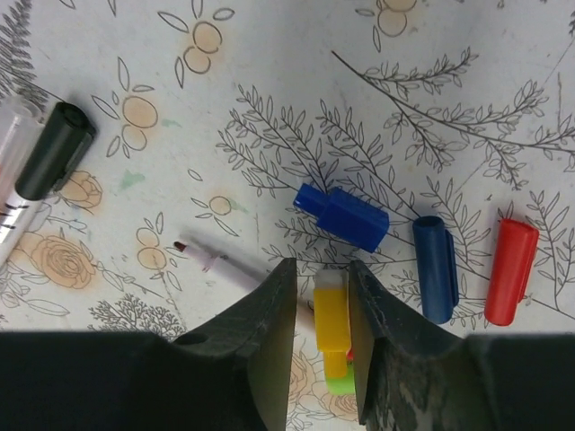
If this photo were flipped left to right, which half would the red cap at (510,270) appear in, right or left?
Answer: left
If this image were rotated 180 degrees, on which side of the green cap at (340,387) would the red cap at (510,270) be, left or right?
Answer: left
